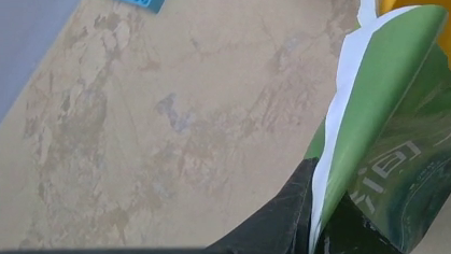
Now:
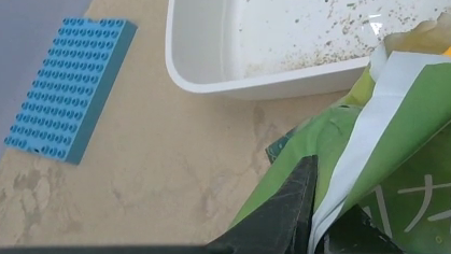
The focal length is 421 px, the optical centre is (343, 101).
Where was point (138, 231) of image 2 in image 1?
[213, 76]
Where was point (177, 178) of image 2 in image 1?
[253, 34]
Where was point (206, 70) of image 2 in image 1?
out of view
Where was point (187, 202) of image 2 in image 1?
[262, 56]
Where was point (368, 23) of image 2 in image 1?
out of view
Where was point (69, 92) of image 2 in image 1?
out of view
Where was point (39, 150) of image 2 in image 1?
out of view
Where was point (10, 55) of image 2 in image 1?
out of view
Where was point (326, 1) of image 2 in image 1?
out of view
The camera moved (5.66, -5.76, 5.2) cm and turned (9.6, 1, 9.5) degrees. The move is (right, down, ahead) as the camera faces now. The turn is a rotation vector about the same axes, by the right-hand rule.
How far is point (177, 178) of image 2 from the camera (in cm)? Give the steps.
Same point in image 1: (253, 34)
Lens distortion: small
Corrected for the turn = (253, 34) rotated by (-9.6, -1, -9.5) degrees = (242, 121)
Disparity in x = 242 − 177 = 65 px
Pixels from centre = 242 − 343 = -101 px
Depth = (focal length × move right − pixels from centre × move ahead) / disparity = (421 × 5.66 − (-101) × 5.2) / 65 = (2382.86 − (-525.2)) / 65 = 2908.06 / 65 = 44.7 cm
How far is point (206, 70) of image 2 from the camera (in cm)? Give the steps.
Same point in image 1: out of view, so can't triangulate
Depth by eye ≈ 42.4 cm
